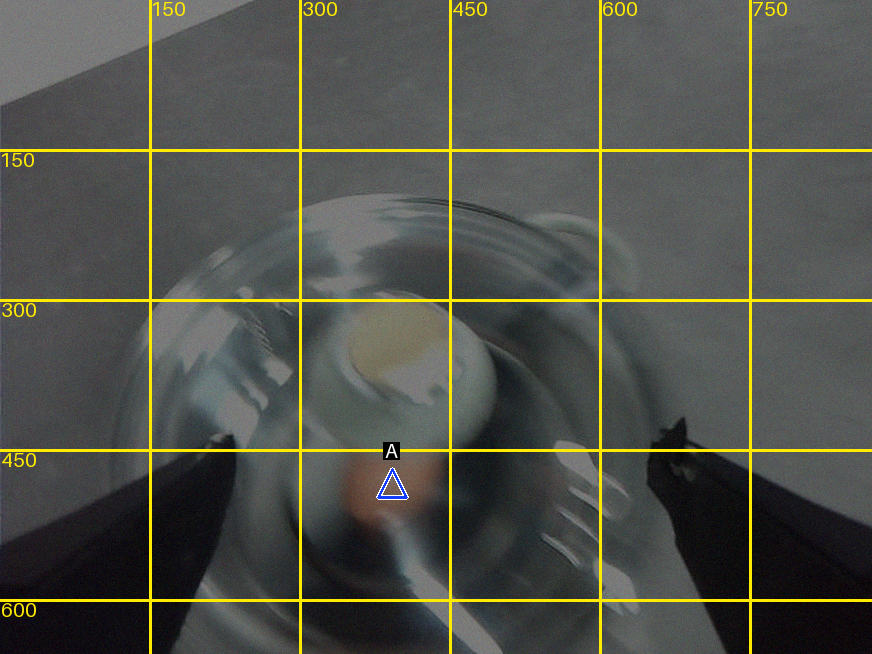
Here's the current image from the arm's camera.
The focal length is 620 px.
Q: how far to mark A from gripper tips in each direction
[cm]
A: I'd say 2.8 centimetres to the left, 12.1 centimetres down and 16.5 centimetres forward.
